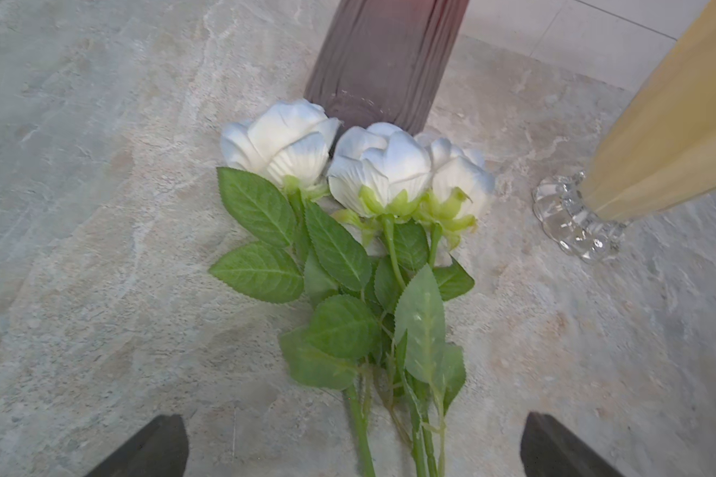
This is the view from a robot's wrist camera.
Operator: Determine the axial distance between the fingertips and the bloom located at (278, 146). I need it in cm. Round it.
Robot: 15 centimetres
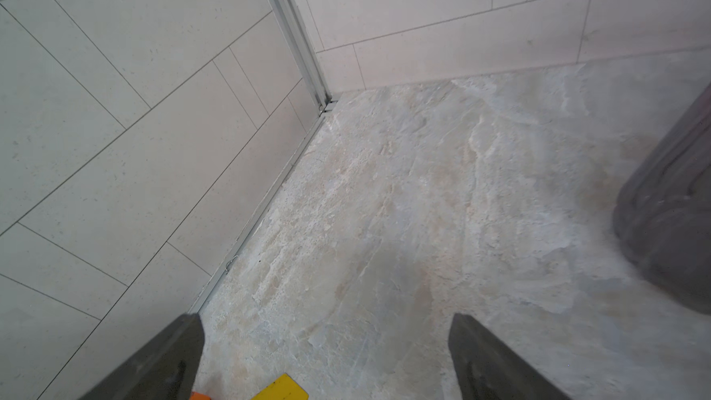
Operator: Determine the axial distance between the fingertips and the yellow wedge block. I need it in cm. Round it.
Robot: 5 centimetres
